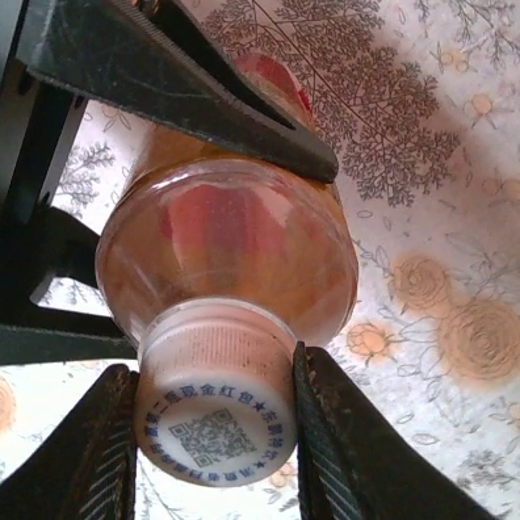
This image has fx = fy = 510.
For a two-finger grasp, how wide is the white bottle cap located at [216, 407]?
2.6 cm
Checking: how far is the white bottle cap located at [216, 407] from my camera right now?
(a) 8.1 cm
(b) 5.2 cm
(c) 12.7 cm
a
